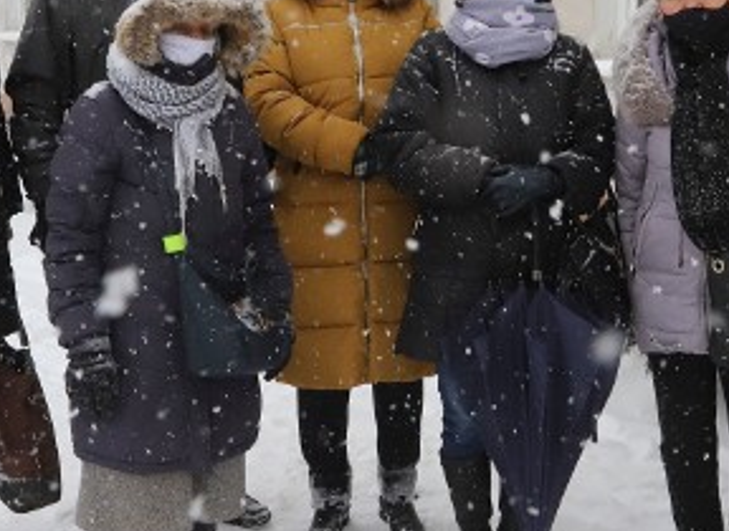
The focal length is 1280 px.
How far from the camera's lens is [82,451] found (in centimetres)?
303

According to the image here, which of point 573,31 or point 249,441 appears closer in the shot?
point 249,441

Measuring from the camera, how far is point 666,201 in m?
3.09

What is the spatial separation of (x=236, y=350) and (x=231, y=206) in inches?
13.9

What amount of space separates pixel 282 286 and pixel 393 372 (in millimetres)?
495

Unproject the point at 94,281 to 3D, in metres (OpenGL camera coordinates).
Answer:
(-0.62, -0.04, -2.94)

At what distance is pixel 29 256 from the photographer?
25.3ft

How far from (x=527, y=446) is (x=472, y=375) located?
22 centimetres

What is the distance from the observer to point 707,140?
9.81 ft

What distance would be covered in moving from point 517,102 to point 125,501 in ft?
4.41

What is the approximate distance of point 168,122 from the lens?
299 cm

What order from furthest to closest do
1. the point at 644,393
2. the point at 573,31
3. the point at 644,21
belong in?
the point at 573,31 > the point at 644,393 > the point at 644,21

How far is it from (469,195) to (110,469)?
1061mm

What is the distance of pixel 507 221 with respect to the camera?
126 inches

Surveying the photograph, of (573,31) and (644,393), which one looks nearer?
(644,393)

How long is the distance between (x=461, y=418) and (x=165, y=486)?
762mm

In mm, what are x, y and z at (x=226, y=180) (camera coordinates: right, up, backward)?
(-332, 205, -3072)

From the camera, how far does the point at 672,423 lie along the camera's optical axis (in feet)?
10.7

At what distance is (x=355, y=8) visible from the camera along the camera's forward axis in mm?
3420

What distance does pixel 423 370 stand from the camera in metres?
3.52

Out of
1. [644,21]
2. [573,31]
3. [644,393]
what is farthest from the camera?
[573,31]

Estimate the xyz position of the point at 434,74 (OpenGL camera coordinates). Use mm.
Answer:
(176, 481, -3189)
